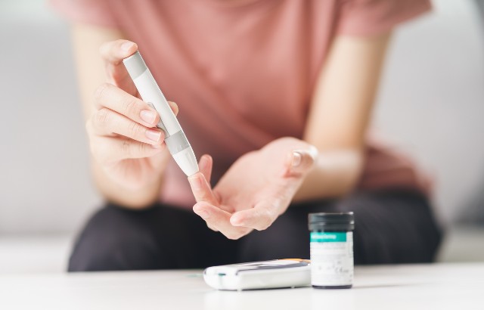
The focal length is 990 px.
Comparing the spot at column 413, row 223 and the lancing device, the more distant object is the spot at column 413, row 223.
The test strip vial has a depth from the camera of 70.2cm.
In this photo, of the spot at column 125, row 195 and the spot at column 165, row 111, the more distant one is the spot at column 125, row 195.
